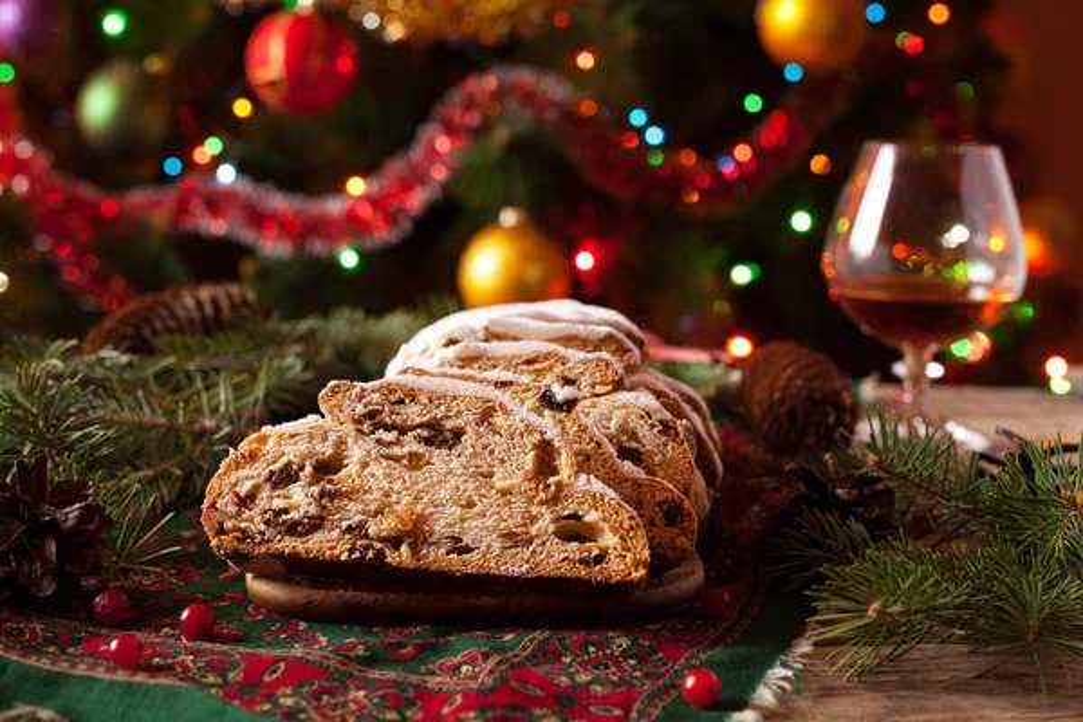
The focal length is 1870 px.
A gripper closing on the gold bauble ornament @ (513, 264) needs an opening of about 5.6 centimetres.
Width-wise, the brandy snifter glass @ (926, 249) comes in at 8.1 centimetres.
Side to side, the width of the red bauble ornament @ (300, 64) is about 6.6 centimetres.
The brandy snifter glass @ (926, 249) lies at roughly 75.3 centimetres from the camera.
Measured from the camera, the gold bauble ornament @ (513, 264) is 110.3 centimetres away.
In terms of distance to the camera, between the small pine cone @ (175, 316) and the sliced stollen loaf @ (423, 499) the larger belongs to the small pine cone.
